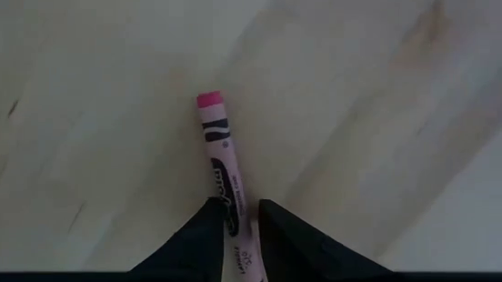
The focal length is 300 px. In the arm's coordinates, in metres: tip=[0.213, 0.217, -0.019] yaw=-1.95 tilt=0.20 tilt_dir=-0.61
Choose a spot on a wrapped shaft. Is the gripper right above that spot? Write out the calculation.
Wrapped shaft: at (236, 207)
Spot straight below the gripper: (243, 210)
Offset right in the picture ≈ -0.004 m
Offset up in the picture ≈ 0.005 m
Picture right, in the arm's axes = (cos(yaw), sin(yaw)) = (cos(-1.95), sin(-1.95)) = (-0.370, -0.929)
Picture up, in the arm's axes = (-sin(yaw), cos(yaw)) = (0.929, -0.370)
Move = offset right · picture right + offset up · picture up = -0.004 · (-0.370, -0.929) + 0.005 · (0.929, -0.370) = (0.006, 0.002) m
Goal = tip + move = (0.213, 0.217) + (0.006, 0.002) = (0.219, 0.219) m
Distance to move = √(0.006² + 0.002²) = 0.006 m
Lined up (within 0.02 m)? 0.006 < 0.02, so yes
